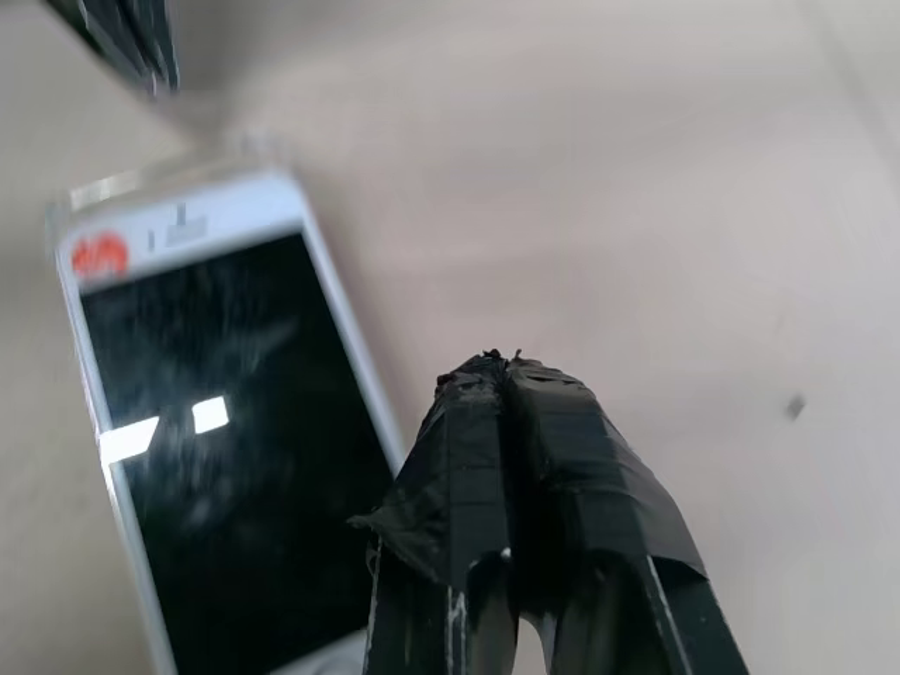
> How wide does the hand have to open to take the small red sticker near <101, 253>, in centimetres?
Approx. 1.3 centimetres
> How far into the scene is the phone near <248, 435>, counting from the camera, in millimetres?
Approx. 122 millimetres
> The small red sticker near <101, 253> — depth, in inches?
Approx. 5.2 inches
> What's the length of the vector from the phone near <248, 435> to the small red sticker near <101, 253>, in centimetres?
Approx. 5.9 centimetres
